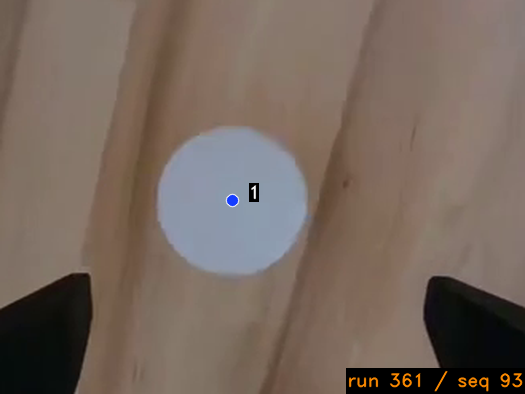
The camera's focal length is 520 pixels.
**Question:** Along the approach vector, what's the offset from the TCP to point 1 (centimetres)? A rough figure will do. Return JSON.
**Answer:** {"value_cm": 5}

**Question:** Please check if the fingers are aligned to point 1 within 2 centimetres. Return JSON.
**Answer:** {"value": true}

